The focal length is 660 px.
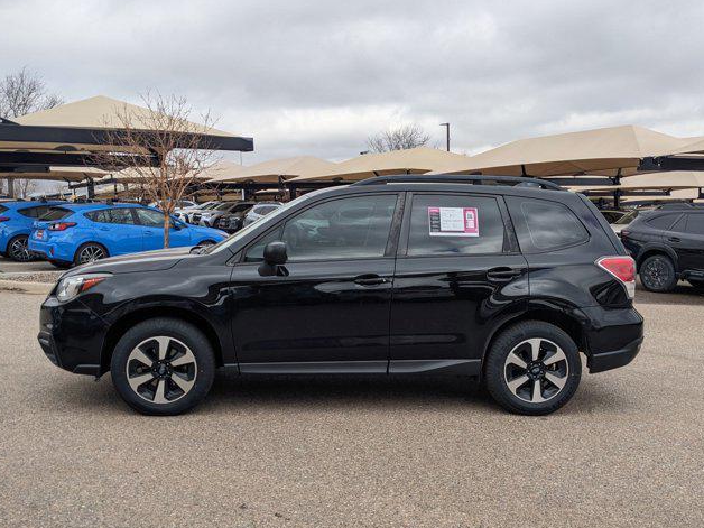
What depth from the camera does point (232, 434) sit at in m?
4.29

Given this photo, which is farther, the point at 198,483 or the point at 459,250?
the point at 459,250

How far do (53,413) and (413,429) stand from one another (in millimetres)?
2564

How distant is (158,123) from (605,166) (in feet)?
35.2

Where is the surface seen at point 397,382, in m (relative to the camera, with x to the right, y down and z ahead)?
(0.39, 1.01, 5.60)

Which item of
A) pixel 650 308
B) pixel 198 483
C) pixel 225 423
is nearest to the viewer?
pixel 198 483

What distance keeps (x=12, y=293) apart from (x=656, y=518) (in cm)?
1056

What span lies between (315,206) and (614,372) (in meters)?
3.21

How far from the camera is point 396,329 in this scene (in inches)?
182

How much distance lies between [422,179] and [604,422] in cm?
217

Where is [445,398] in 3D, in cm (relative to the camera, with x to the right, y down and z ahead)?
(74, 106, 517)

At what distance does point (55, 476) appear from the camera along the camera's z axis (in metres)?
3.59

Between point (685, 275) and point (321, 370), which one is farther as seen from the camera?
point (685, 275)

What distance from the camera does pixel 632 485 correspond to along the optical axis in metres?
3.55

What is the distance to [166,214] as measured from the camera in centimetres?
1339

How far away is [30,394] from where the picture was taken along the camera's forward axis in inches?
201

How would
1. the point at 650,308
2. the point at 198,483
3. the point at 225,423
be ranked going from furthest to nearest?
the point at 650,308
the point at 225,423
the point at 198,483

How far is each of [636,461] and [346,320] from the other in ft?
6.60

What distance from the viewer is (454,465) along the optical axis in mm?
3812

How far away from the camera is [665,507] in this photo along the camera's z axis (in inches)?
130

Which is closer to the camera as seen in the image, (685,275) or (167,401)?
(167,401)

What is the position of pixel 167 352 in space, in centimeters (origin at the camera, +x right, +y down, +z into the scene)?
(-127, 61, 453)

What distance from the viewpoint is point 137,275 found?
181 inches
